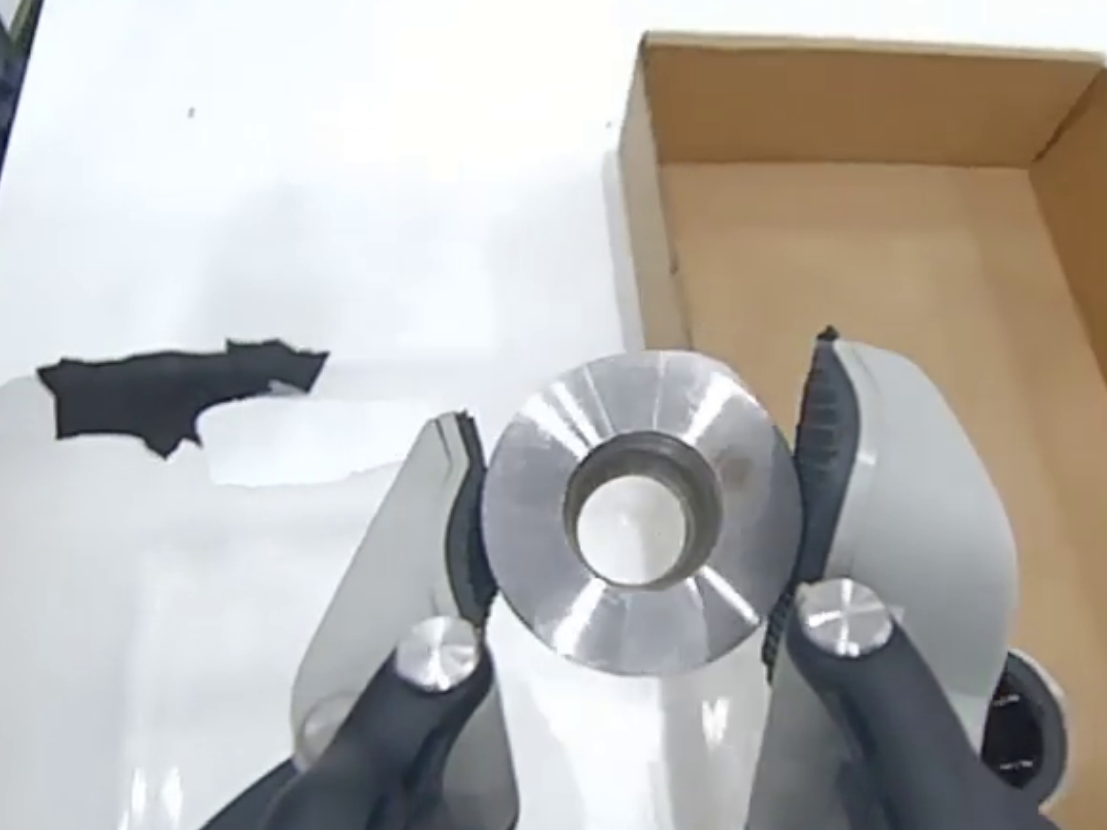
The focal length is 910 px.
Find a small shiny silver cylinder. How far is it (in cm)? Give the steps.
Pixel: (672, 416)
Opposite edges: (615, 357), (667, 671)
Span in the image = √((667 − 615)² + (671 − 357)²) = 318 px
True span ≈ 3.9 cm
Depth = focal length × true span ÷ span in the image = 910 × 3.9 ÷ 318 = 11.2 cm
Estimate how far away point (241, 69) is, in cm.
38.3
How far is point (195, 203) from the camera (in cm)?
35.2
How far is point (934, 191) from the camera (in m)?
0.418
